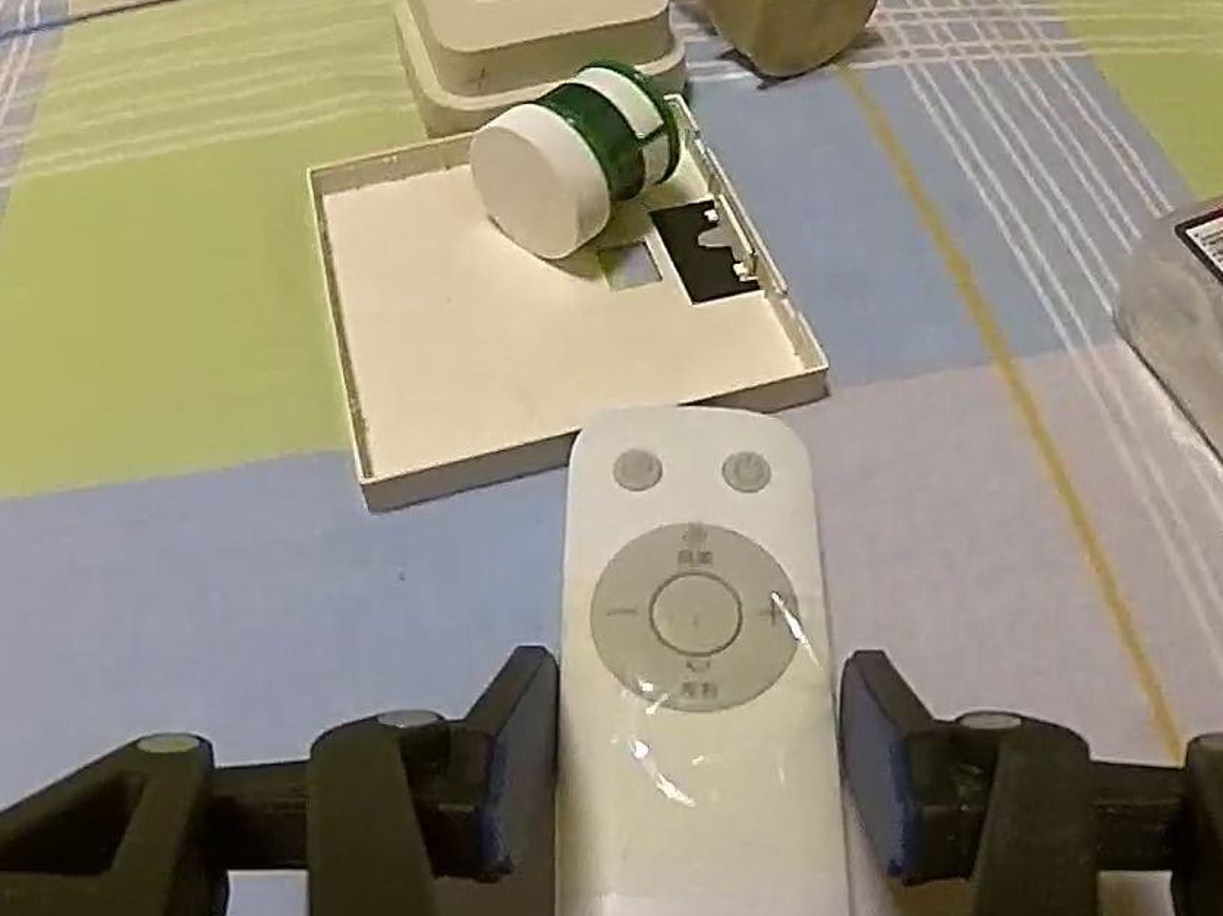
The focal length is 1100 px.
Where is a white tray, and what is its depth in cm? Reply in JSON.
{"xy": [478, 351], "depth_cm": 20.9}
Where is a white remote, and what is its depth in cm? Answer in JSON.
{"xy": [698, 759], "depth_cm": 14.3}
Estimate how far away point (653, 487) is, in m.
0.170
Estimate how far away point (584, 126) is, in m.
0.207
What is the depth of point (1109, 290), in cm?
23.4
